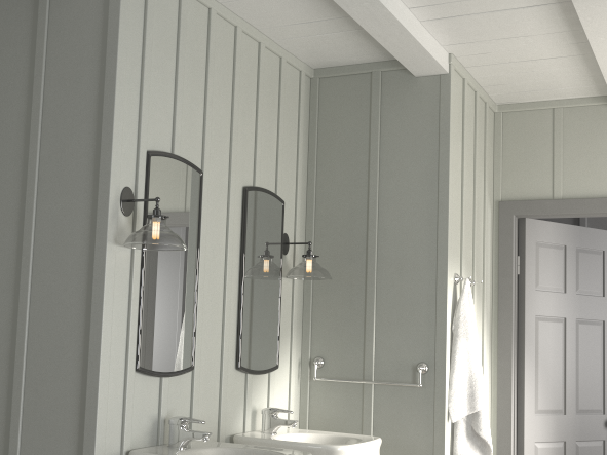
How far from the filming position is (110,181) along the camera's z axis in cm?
321

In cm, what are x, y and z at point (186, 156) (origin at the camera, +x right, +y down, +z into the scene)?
(-48, -29, 372)

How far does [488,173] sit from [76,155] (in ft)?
9.27

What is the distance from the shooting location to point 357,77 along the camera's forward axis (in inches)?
190

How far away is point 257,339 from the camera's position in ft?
13.9

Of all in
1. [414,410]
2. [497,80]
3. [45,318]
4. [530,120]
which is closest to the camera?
[45,318]

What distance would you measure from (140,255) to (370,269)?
1.60 m

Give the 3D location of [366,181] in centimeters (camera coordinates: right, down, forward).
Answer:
(32, -24, 473)

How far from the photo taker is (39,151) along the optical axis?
3.37 meters

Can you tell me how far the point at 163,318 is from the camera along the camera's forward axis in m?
3.50

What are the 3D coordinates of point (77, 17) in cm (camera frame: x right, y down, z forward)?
(-85, -79, 338)

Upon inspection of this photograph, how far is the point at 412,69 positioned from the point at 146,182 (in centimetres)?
173

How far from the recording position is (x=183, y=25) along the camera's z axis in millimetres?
3691

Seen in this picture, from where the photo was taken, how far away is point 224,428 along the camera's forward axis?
3935 mm

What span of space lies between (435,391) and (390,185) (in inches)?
41.4

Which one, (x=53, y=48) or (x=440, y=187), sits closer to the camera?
(x=53, y=48)

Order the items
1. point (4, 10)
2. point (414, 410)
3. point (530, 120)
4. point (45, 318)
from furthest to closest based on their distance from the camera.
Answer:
1. point (530, 120)
2. point (414, 410)
3. point (4, 10)
4. point (45, 318)

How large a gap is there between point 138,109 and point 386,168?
65.8 inches

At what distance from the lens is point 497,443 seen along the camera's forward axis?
5.28m

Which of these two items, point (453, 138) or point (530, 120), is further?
point (530, 120)

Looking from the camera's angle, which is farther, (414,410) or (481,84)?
(481,84)

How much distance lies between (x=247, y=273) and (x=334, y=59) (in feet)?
4.28

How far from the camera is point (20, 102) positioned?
3.45 m
